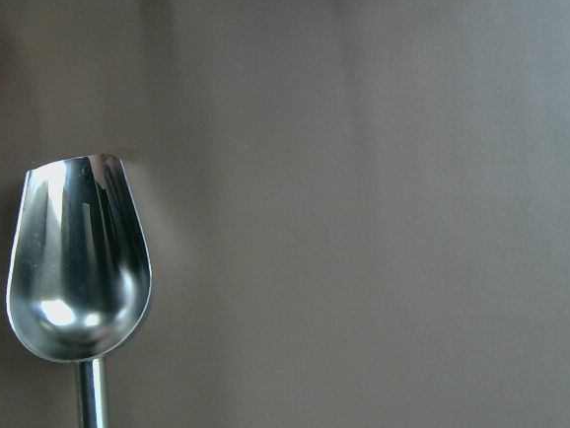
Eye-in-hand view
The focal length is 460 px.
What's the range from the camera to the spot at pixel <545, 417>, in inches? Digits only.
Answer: 13.2
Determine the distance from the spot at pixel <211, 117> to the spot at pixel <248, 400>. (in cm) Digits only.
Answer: 21.4
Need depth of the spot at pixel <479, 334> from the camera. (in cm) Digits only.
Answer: 33.9
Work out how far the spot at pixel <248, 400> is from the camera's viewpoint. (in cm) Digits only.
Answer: 33.8
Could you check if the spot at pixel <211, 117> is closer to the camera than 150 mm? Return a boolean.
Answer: False
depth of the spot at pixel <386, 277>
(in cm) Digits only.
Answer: 34.2
